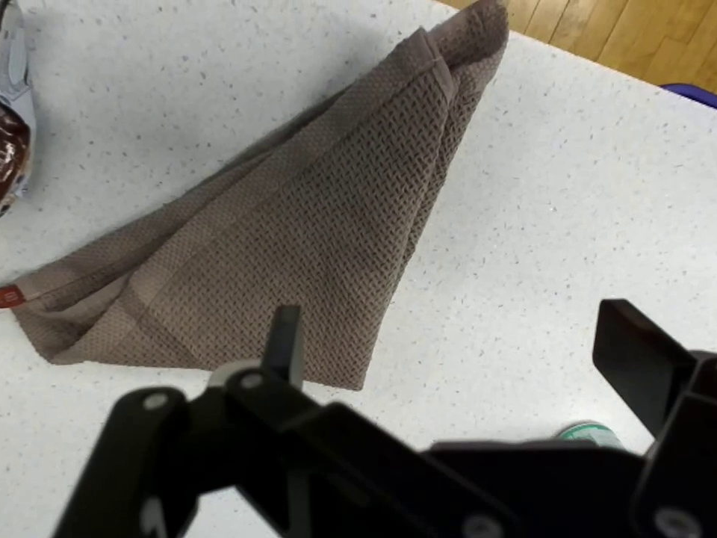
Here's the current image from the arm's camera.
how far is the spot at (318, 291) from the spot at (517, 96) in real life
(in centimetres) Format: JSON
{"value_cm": 16}
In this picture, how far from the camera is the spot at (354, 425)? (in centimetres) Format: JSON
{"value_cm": 9}
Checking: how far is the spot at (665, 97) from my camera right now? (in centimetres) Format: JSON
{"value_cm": 32}
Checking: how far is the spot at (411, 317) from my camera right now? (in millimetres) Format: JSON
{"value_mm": 384}
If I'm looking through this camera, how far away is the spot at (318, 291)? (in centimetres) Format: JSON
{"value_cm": 34}
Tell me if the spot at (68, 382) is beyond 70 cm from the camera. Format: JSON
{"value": false}
